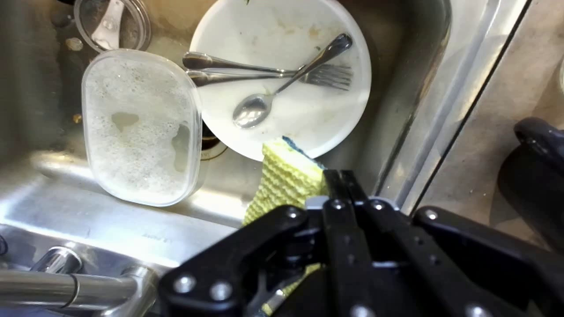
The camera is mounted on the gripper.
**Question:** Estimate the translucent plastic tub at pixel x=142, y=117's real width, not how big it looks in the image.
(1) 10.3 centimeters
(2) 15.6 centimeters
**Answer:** 2

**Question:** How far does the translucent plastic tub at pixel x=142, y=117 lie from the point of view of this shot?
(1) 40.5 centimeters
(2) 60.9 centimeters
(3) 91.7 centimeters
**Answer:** 1

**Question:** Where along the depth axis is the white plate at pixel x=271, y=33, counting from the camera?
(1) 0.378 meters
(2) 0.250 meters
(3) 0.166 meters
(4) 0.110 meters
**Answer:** 1

